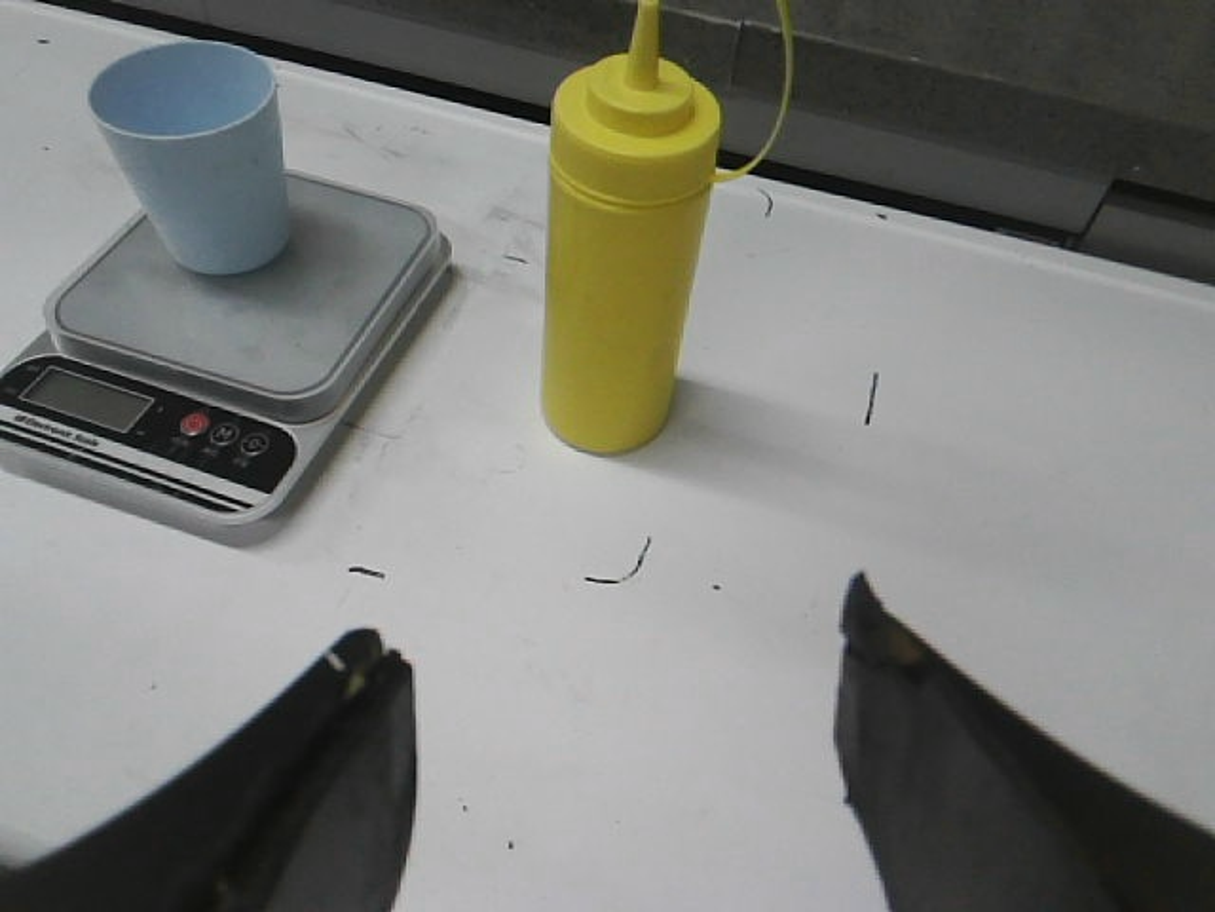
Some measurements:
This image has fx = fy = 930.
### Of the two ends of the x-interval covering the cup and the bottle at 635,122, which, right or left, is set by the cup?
left

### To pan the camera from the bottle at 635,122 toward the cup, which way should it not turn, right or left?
right

